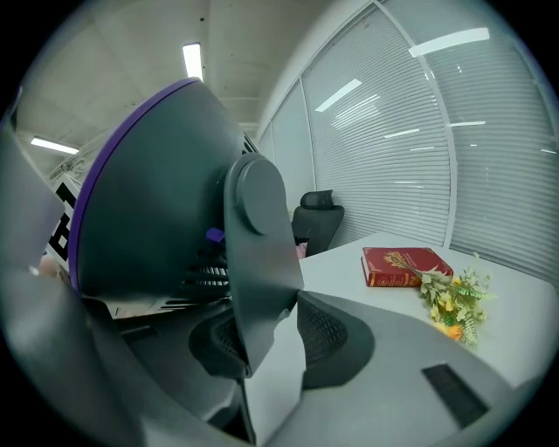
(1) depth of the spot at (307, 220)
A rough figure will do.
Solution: Estimated at 118 cm.
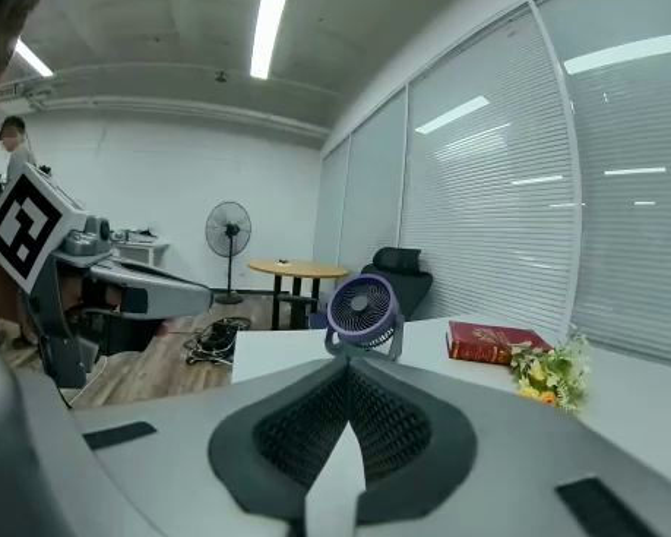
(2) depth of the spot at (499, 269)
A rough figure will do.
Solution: Estimated at 85 cm.
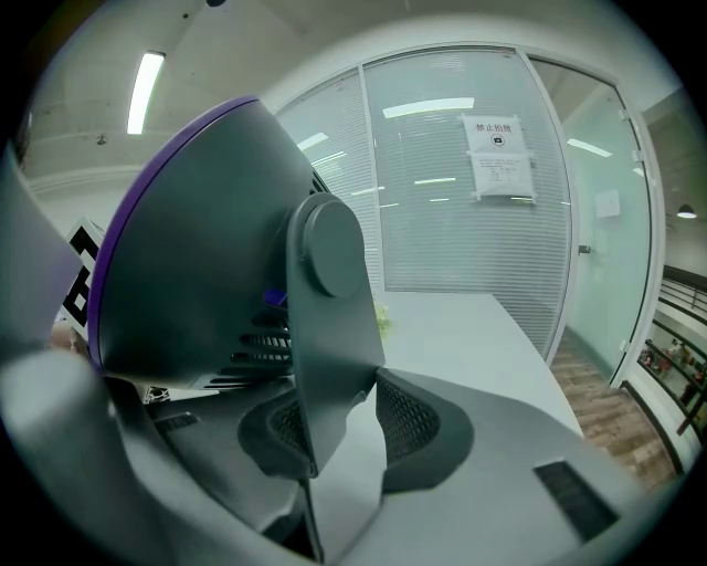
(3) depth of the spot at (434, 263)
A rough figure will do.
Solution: Estimated at 86 cm.
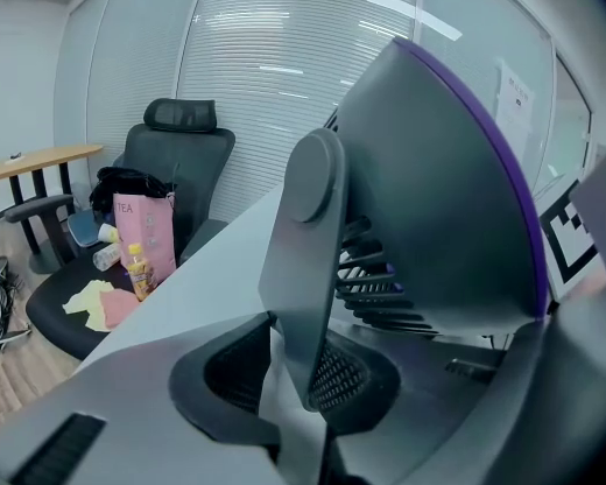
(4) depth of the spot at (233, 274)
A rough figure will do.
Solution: Estimated at 17 cm.
